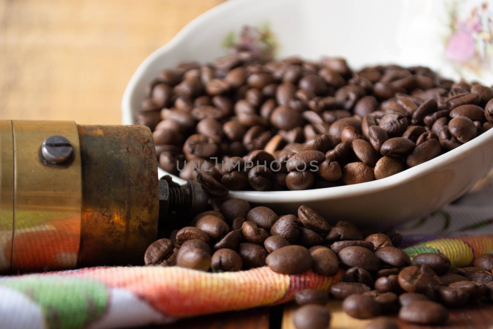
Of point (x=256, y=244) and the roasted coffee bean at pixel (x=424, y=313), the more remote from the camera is point (x=256, y=244).
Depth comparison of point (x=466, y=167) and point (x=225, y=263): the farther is point (x=466, y=167).
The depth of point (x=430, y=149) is 21.1 cm.
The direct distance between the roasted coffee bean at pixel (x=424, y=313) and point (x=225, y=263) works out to 4.9 cm.
